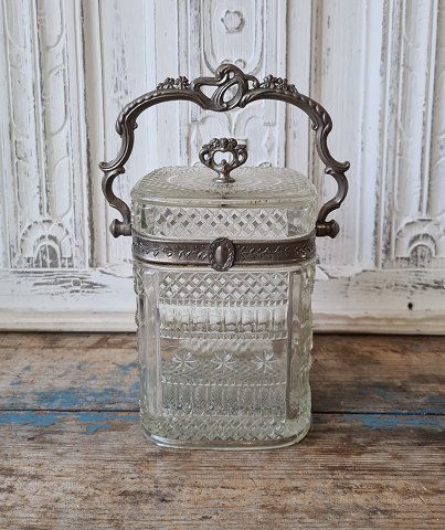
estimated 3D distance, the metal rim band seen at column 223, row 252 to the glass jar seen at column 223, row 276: 22 millimeters
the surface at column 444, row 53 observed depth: 970 millimeters
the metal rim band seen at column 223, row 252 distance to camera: 746 millimeters
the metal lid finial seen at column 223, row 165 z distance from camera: 773 millimeters
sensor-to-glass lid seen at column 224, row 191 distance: 754 millimeters
